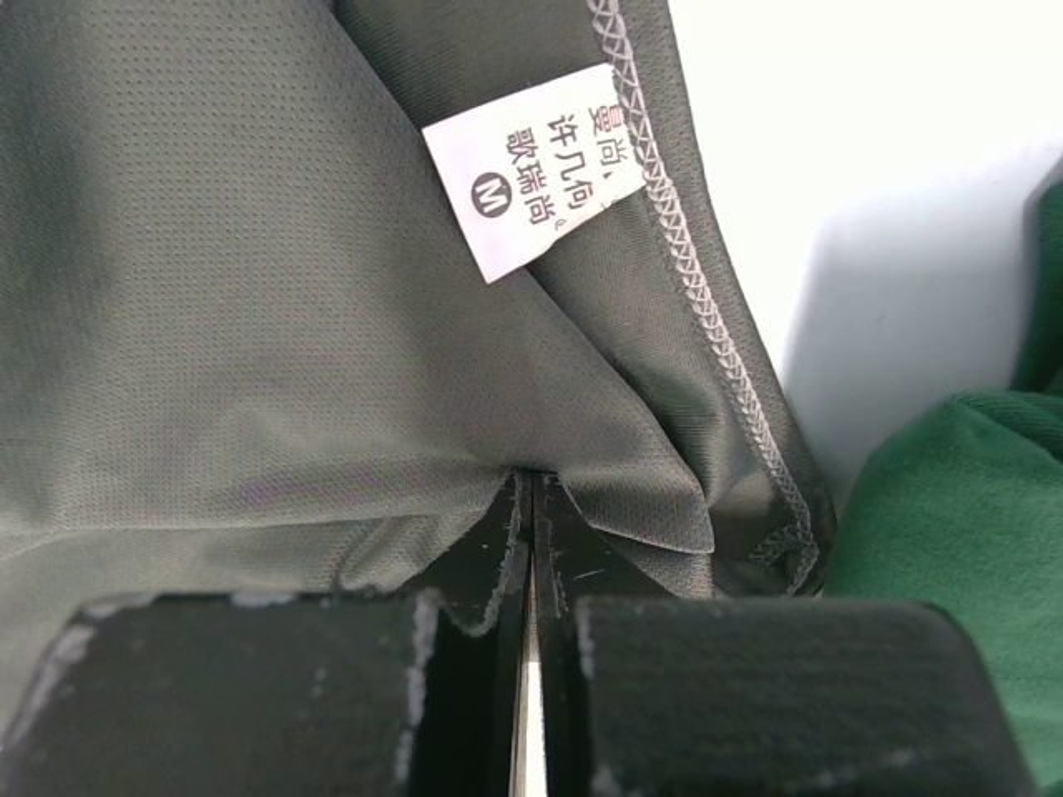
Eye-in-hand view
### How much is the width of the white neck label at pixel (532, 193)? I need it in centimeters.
3.0

